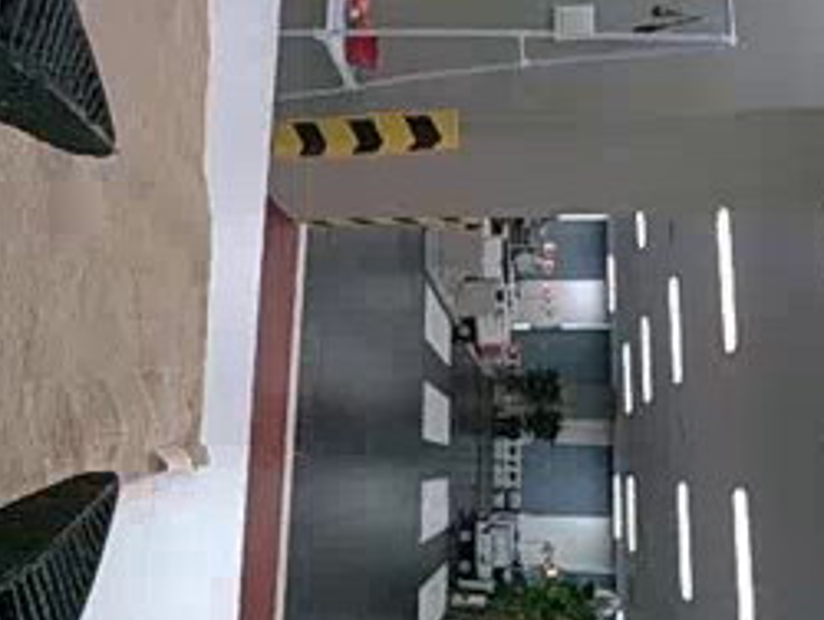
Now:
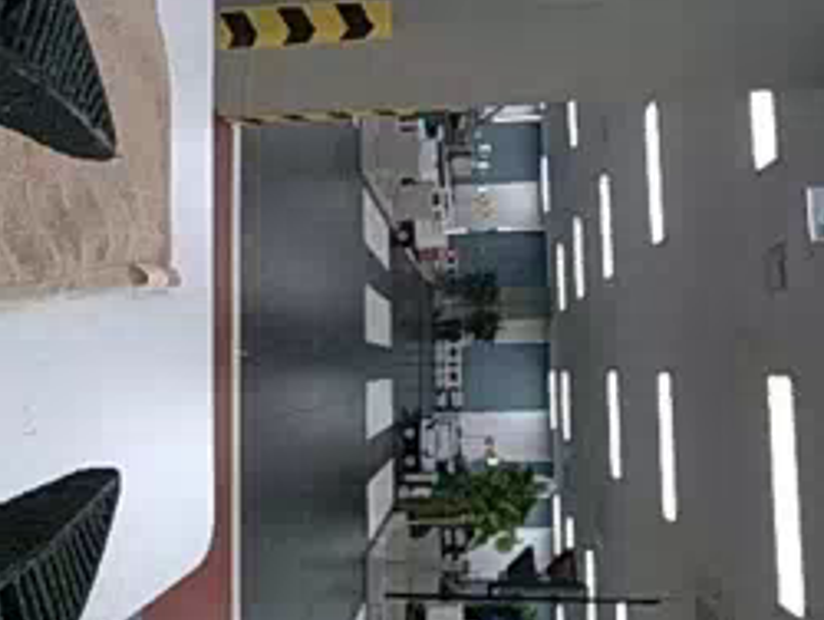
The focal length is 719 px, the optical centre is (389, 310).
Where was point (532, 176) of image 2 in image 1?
[598, 274]
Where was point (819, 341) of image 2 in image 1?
out of view
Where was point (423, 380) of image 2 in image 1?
[480, 479]
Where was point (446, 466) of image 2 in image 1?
[503, 574]
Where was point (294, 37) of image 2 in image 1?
[363, 147]
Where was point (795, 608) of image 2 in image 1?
out of view
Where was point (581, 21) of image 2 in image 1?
[653, 136]
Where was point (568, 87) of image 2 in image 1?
[638, 198]
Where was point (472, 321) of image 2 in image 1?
[533, 420]
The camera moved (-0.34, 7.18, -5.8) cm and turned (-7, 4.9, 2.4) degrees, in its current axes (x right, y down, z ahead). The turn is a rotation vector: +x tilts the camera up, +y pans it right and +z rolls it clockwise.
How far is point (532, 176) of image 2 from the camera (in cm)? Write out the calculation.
In image 1: (598, 274)
Lens distortion: small
With the camera's turn undone = (598, 274) rotated by (7, -4.9, -2.4) degrees = (532, 179)
Disparity in y = 179 - 176 = 3 px, too small to triangulate
Estimated depth ≈ 1067.2 cm
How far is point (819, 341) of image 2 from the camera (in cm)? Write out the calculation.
In image 1: out of view, so can't triangulate
Estimated depth ≈ 346.1 cm
